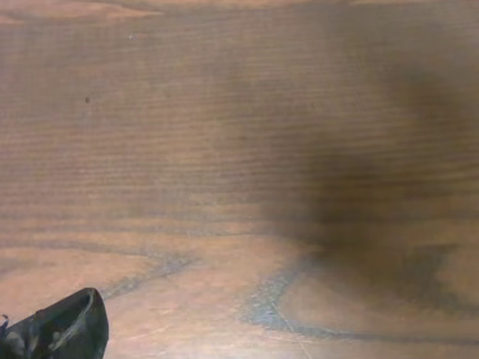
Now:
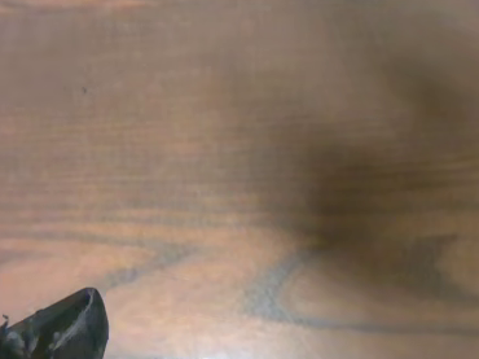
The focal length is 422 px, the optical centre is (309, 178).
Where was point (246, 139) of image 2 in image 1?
[248, 148]
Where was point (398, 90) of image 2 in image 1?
[398, 100]
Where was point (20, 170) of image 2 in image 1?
[23, 179]
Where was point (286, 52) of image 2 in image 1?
[287, 62]
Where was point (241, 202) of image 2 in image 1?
[242, 211]
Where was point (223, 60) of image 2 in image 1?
[225, 70]
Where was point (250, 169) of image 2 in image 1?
[251, 178]
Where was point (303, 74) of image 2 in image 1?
[304, 84]
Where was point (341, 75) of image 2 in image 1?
[341, 85]
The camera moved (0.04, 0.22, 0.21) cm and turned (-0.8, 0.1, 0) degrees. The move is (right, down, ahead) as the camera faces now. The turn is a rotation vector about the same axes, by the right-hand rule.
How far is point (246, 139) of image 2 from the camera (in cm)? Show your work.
Same point in image 1: (248, 148)
Lens distortion: small
Corrected for the turn = (248, 148) rotated by (0.8, -0.1, 0) degrees = (247, 142)
Shift in y = 142 − 139 = 3 px, too small to triangulate
Depth ≈ 27.4 cm
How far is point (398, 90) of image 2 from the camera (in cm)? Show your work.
Same point in image 1: (398, 100)
Lens distortion: small
Corrected for the turn = (398, 100) rotated by (0.8, -0.1, 0) degrees = (397, 94)
Shift in y = 94 − 90 = 4 px, too small to triangulate
Depth ≈ 28.4 cm
